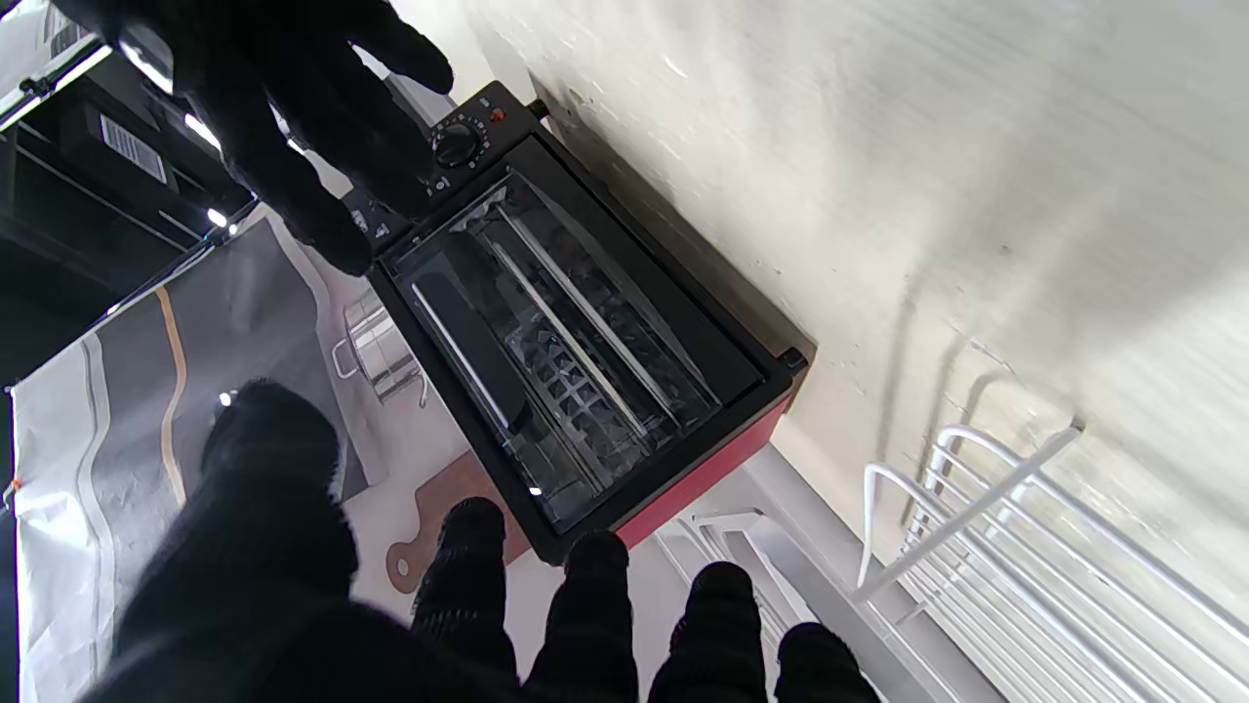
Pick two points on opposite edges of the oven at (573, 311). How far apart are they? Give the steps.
Real size ≈ 17.0 cm
Edges: (462, 427), (648, 234)
Apparent size = sqrt((648 - 462)^2 + (427 - 234)^2) = 268 px
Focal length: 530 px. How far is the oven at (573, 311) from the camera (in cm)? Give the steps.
Distance from the camera = focal length * real size / apparent size = 530 * 17.0 / 268 = 33.6 cm
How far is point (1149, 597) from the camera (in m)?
0.199
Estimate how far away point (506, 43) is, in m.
0.444
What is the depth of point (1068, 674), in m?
0.294
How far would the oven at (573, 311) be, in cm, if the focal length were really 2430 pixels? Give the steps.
Distance from the camera = focal length * real size / apparent size = 2430 * 17.0 / 268 = 154.1 cm
